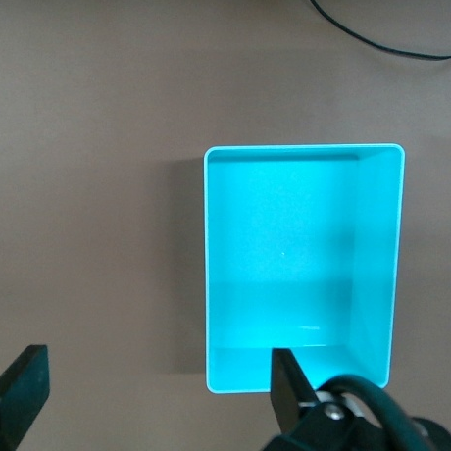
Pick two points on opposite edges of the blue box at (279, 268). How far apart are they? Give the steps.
Actual size ≈ 25.4 cm
Edge pixels: (206, 269), (396, 267)
Size in the image = √((396 - 206)² + (269 - 267)²) = 190 px
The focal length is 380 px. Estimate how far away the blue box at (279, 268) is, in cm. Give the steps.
Distance from the camera = focal length · actual size / size in the image = 380 · 25.4 / 190 = 50.8 cm
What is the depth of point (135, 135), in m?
0.545
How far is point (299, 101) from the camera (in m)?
0.538
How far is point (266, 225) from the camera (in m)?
0.564
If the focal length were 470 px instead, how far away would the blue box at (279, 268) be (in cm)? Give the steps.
Distance from the camera = focal length · actual size / size in the image = 470 · 25.4 / 190 = 62.8 cm
